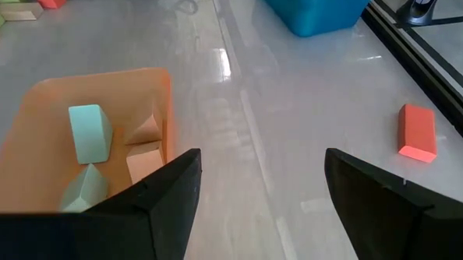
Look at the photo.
Query: if the hand moves 51 mm straight ahead, does it still fall short of the tan block at 144,159
Return a boolean.
Result: true
Query: how far is the red block at 416,124 away from the gripper tips
Use mm. Roughly is fine.
Result: 238 mm
Query: What's the camera's distance to the pale green block at 90,124? Use mm. Roughly is fine.
Result: 245 mm
Query: Could you work out how far sideways the hand must move to line up with the pale green block at 90,124? Use mm. Roughly is fine.
Result: left by 153 mm
Query: Which way, and how far, should the hand shift sideways to be centered on the tan block at 144,159? Use mm. Roughly is fine.
Result: left by 93 mm
